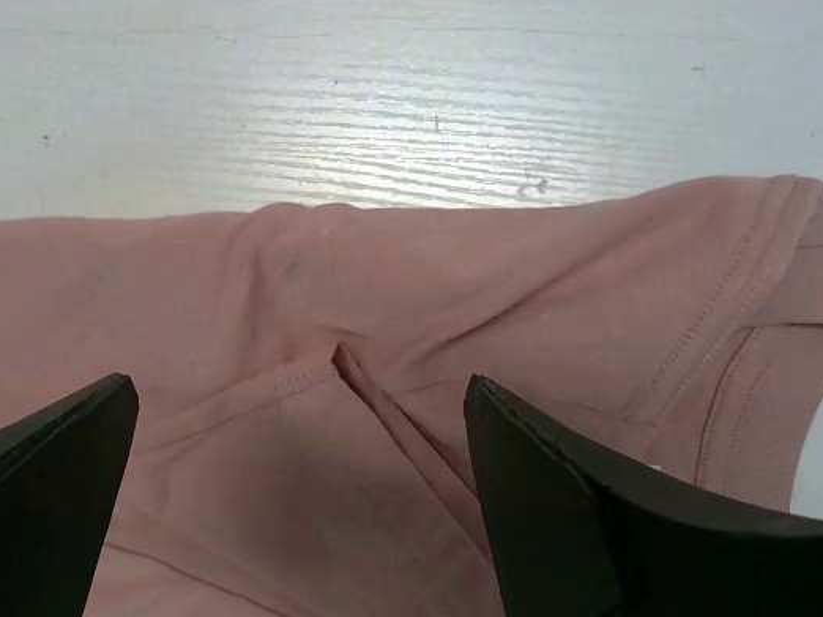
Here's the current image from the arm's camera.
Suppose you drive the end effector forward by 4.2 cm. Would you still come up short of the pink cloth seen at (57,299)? yes
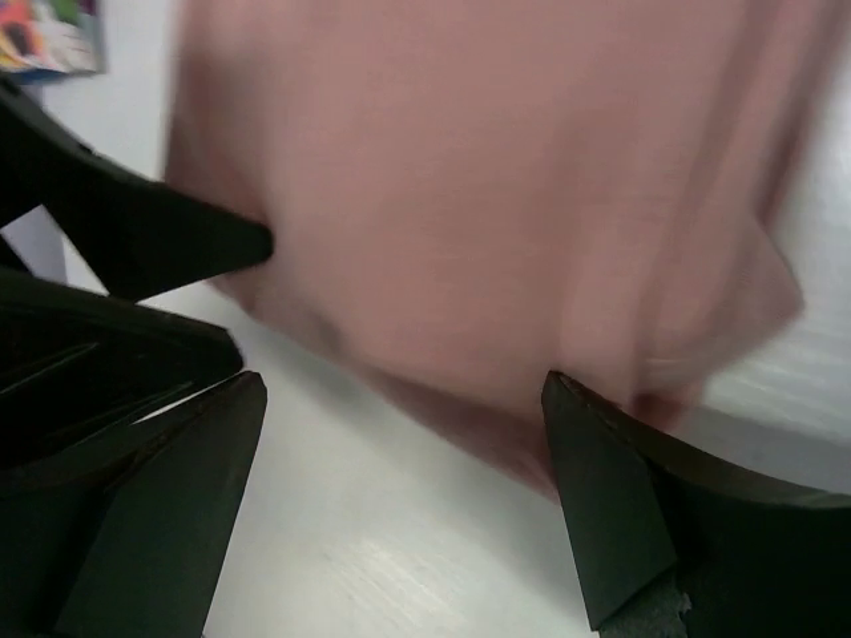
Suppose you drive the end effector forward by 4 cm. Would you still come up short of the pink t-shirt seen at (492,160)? yes
